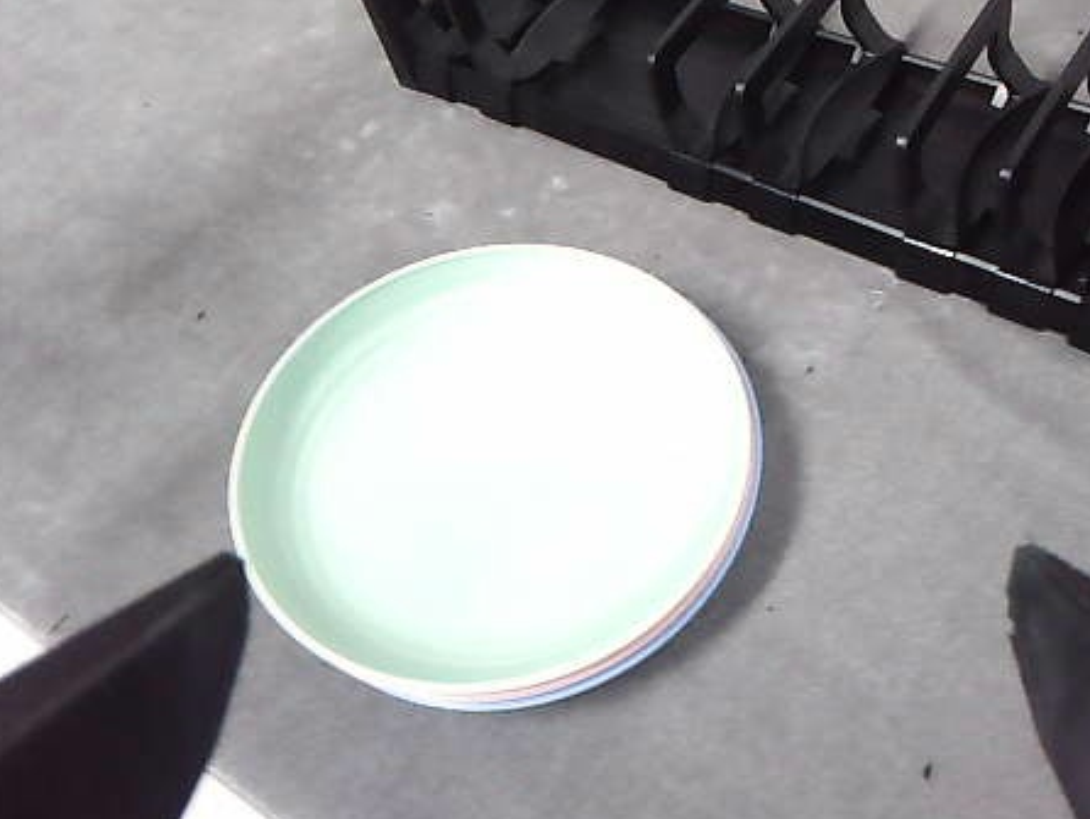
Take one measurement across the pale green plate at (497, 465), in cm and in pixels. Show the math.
True size ≈ 21.1 cm
Opposite edges: (230, 517), (758, 427)
Size in pixels = √((758 − 230)² + (517 − 427)²) = 536 px
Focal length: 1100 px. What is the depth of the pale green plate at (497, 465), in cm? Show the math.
Distance from the camera = focal length × true size / size in pixels = 1100 × 21.1 / 536 = 43.3 cm
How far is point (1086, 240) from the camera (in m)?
0.453
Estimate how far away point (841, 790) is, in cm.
37.0
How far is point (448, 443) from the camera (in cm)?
47.0
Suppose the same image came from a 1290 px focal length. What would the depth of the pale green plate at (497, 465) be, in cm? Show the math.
Distance from the camera = focal length × true size / size in pixels = 1290 × 21.1 / 536 = 50.8 cm
